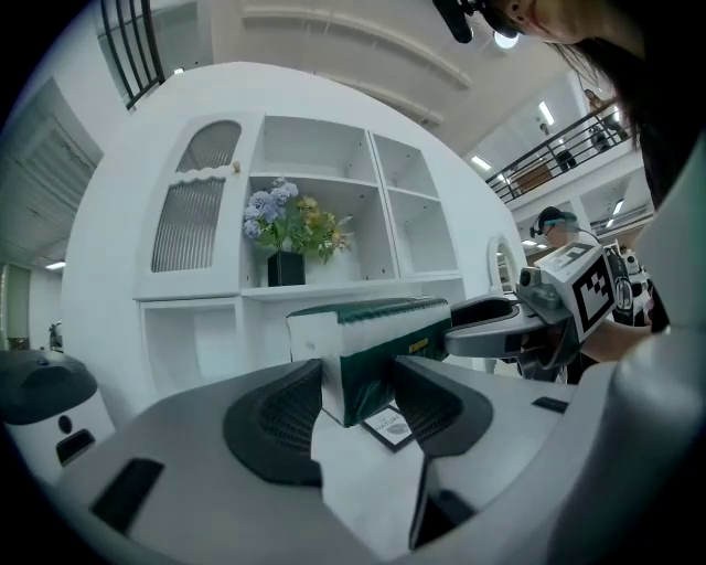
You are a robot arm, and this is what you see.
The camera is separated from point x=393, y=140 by 60.4 centimetres.
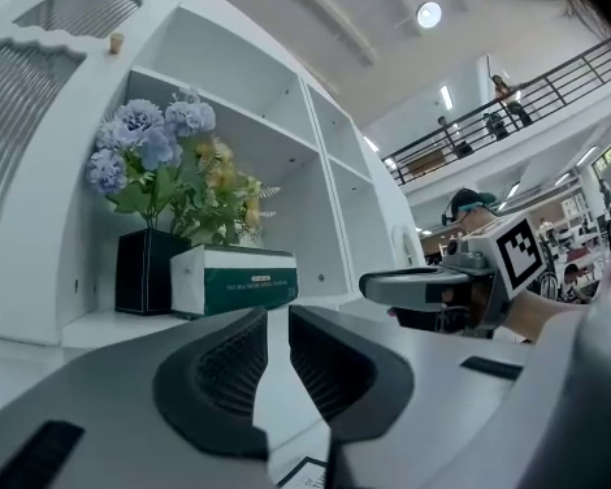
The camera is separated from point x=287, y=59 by 111.9 centimetres.
